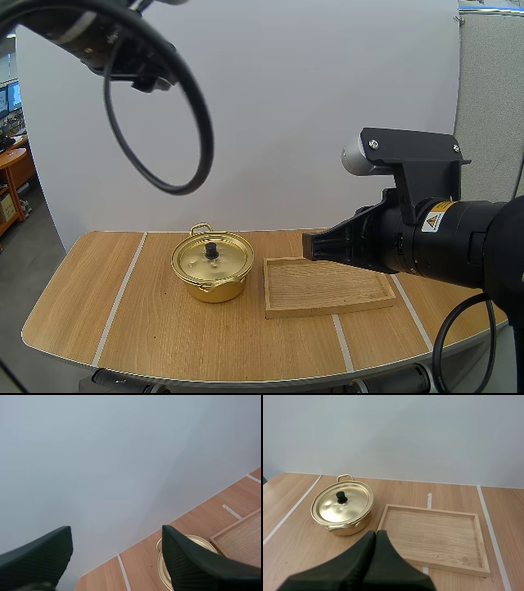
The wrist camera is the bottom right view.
Tell me the actual length of the tray @ x=433, y=538.
Answer:
Roughly 26.1 cm.
What distance is the tray @ x=433, y=538 from the camera at?
Answer:
Roughly 40.6 cm.
